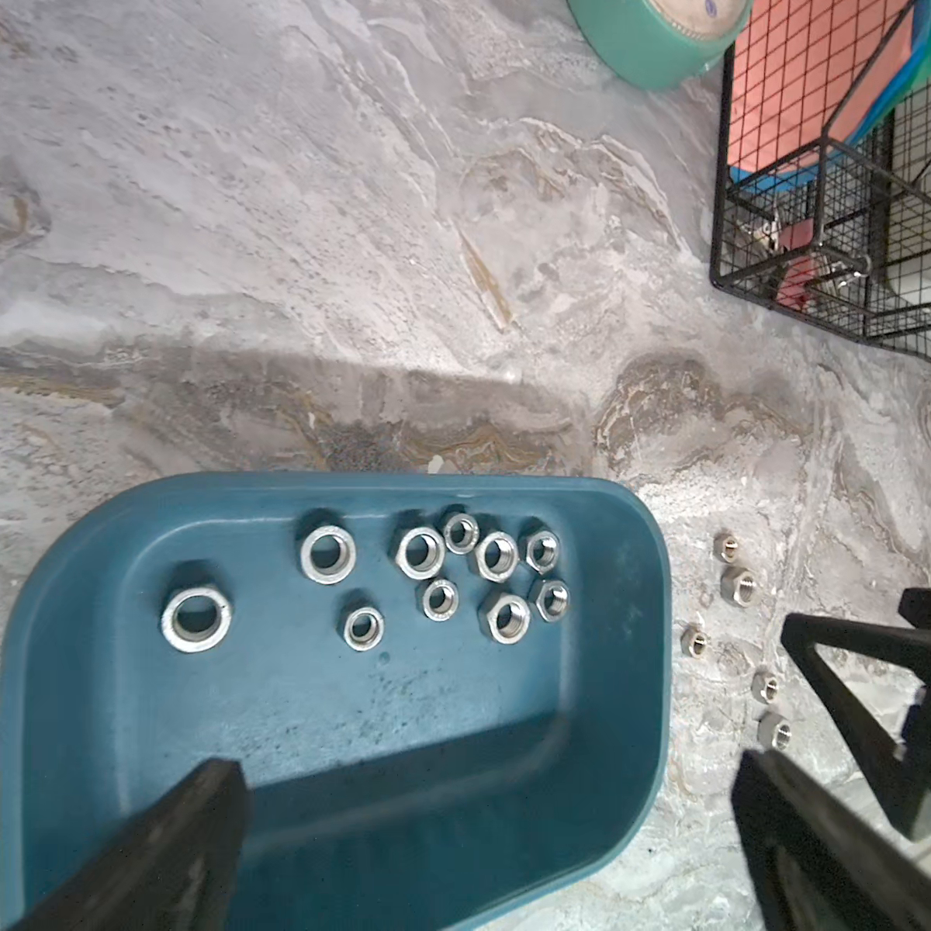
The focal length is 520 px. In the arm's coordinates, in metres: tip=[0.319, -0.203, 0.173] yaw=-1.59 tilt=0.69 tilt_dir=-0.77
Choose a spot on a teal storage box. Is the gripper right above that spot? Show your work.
Teal storage box: pixel (455, 764)
Where the gripper would land: (318, 602)
Gap right in the picture: about 0.067 m
Gap up in the picture: about -0.083 m
Picture right, in the arm's axes = (cos(yaw), sin(yaw)) = (cos(-1.59), sin(-1.59)) = (-0.019, -1.000)
Picture up, in the arm's axes = (-sin(yaw), cos(yaw)) = (1.000, -0.019)
Move = gap right * picture right + gap up * picture up = 0.067 * (-0.019, -1.000) + (-0.083) * (1.000, -0.019) = (-0.084, -0.065) m
New position = tip + move = (0.319, -0.203) + (-0.084, -0.065) = (0.235, -0.268) m
Distance to move = sqrt((-0.084)^2 + (-0.065)^2) = 0.106 m
Lined up (within 0.02 m)? 0.106 >= 0.02, so no
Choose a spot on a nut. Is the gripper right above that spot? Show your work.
Nut: pixel (739, 586)
Where the gripper would land: (318, 602)
Gap right in the picture: about 0.279 m
Gap up in the picture: about -0.019 m (measured parallel to the ground, though from here the point appears above the landing spot)
Picture right, in the arm's axes = (cos(yaw), sin(yaw)) = (cos(-1.59), sin(-1.59)) = (-0.019, -1.000)
Picture up, in the arm's axes = (-sin(yaw), cos(yaw)) = (1.000, -0.019)
Move = gap right * picture right + gap up * picture up = 0.279 * (-0.019, -1.000) + (-0.019) * (1.000, -0.019) = (-0.024, -0.279) m
New position = tip + move = (0.319, -0.203) + (-0.024, -0.279) = (0.295, -0.482) m
Distance to move = sqrt((-0.024)^2 + (-0.279)^2) = 0.280 m
Lined up (within 0.02 m)? 0.280 >= 0.02, so no
